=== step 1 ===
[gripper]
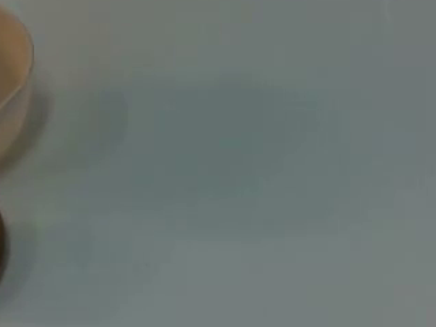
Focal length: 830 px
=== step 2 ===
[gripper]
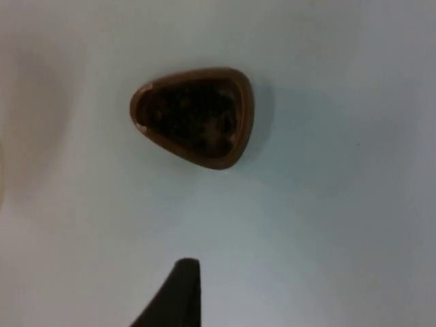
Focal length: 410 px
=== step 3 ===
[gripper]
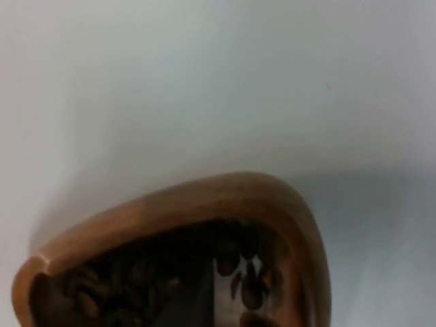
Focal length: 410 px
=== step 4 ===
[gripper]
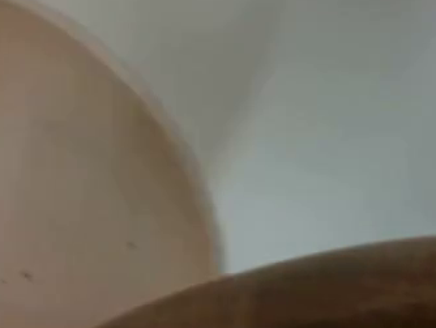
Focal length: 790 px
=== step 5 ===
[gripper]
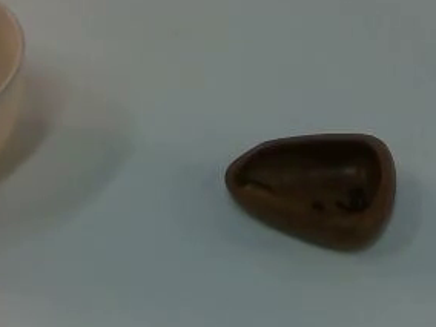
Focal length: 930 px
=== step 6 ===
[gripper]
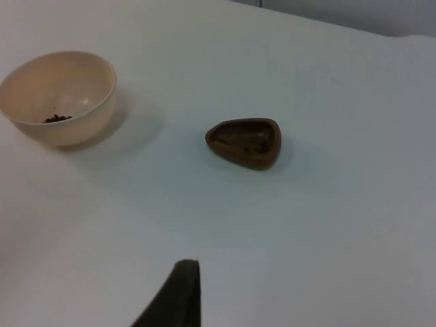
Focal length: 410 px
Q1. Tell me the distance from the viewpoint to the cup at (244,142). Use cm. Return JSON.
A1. {"estimate_cm": 52.7}

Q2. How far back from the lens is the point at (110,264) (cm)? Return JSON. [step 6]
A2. {"estimate_cm": 43.4}

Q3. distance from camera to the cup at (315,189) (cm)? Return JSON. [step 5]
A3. {"estimate_cm": 52.8}

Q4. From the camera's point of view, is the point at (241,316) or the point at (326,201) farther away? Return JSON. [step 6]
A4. {"estimate": "point at (326,201)"}

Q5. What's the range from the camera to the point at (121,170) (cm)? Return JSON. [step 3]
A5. {"estimate_cm": 13.6}

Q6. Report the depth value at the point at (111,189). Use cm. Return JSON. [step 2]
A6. {"estimate_cm": 33.8}

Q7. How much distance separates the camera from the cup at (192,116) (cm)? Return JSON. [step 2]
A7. {"estimate_cm": 32.4}

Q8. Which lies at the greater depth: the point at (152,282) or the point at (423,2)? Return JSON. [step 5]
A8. {"estimate": "point at (423,2)"}

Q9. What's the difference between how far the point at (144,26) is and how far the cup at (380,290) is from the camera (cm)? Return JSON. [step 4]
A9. {"estimate_cm": 24.0}

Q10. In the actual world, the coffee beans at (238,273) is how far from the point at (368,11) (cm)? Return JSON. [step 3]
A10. {"estimate_cm": 8.8}

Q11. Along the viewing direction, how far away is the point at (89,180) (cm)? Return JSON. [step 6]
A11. {"estimate_cm": 50.8}

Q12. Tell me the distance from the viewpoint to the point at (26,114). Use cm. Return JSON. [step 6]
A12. {"estimate_cm": 54.8}

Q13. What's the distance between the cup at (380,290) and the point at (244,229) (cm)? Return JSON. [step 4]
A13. {"estimate_cm": 23.8}

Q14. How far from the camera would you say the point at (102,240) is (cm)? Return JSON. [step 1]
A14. {"estimate_cm": 50.4}

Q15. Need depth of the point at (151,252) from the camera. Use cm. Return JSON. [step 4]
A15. {"estimate_cm": 33.8}

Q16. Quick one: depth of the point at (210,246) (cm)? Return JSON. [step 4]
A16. {"estimate_cm": 33.8}

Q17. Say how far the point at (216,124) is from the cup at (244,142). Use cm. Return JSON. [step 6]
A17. {"estimate_cm": 4.4}

